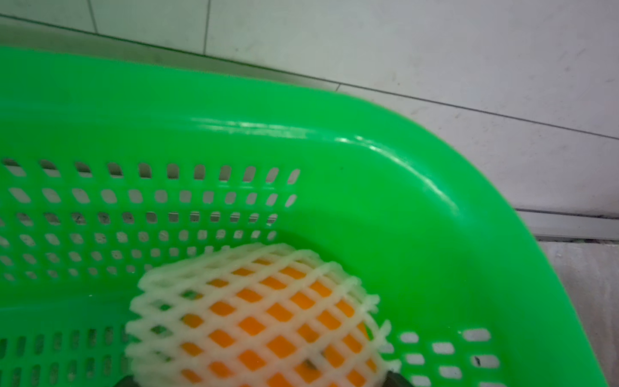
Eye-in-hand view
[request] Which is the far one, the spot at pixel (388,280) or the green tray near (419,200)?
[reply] The spot at pixel (388,280)
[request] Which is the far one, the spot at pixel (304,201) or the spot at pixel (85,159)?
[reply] The spot at pixel (304,201)
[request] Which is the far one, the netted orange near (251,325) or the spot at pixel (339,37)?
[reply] The spot at pixel (339,37)
